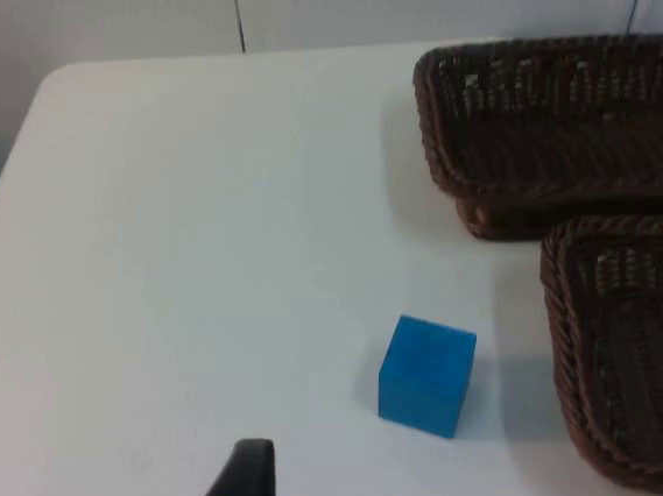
The width across the blue cube located at (x=427, y=375) works out to 5.1 cm.
The blue cube located at (x=427, y=375) sits 42.1 cm from the camera.
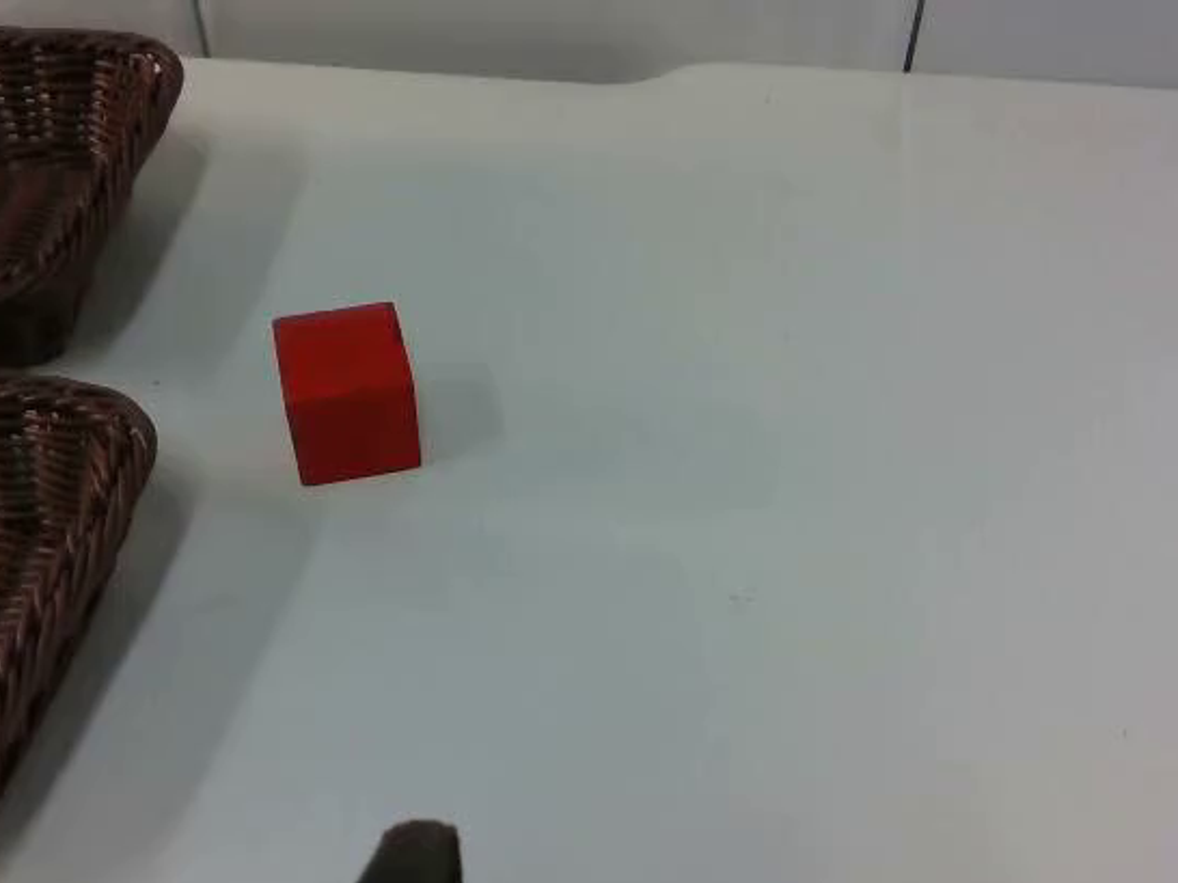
The width across the red cube located at (x=350, y=391) works out to 4.9 cm.
The red cube located at (x=350, y=391) sits 49.5 cm from the camera.
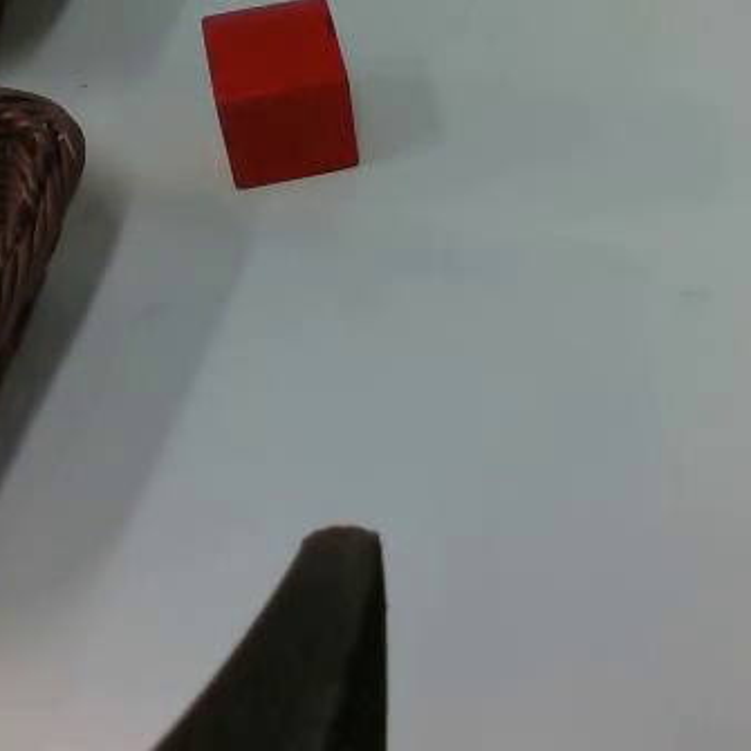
The red cube located at (x=276, y=93) sits 49.6 cm from the camera.
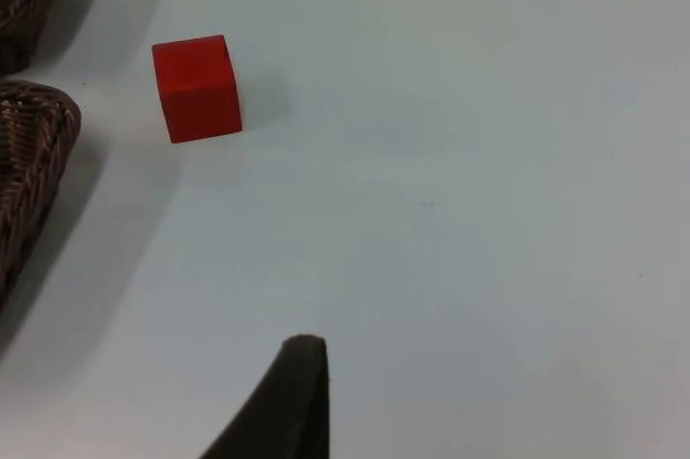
The red cube located at (x=196, y=87) sits 48.7 cm from the camera.
